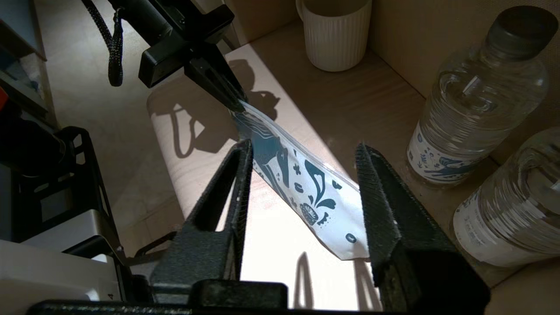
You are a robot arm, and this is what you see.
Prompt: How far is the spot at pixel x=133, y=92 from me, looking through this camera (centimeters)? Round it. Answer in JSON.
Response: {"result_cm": 173}

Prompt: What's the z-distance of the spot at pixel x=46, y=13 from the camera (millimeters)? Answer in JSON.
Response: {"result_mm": 2579}

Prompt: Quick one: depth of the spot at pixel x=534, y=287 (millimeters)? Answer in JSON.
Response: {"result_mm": 260}

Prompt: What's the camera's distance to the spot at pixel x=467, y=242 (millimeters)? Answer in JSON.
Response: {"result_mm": 260}

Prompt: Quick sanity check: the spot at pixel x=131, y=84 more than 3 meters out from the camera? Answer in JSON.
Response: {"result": false}

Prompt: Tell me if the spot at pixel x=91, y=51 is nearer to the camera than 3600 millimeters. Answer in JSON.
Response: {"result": true}

